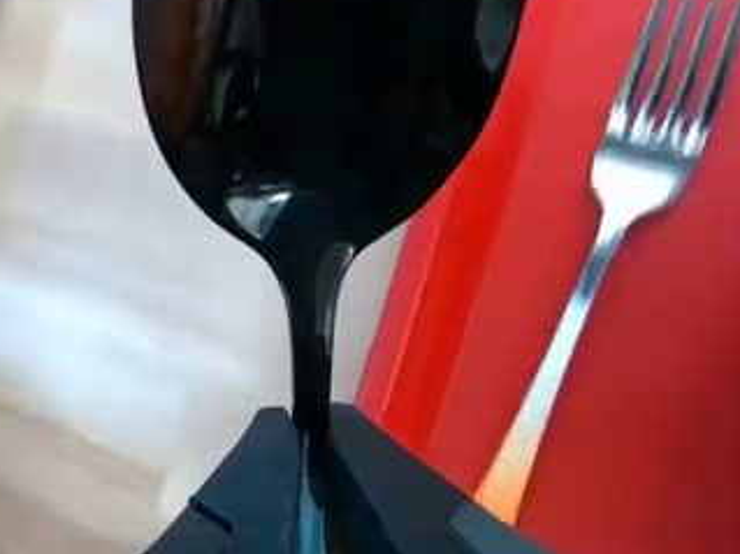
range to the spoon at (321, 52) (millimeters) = 91
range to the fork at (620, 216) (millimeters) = 233
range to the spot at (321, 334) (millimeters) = 102
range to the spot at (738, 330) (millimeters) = 223
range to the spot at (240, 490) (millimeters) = 75
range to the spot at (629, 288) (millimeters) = 233
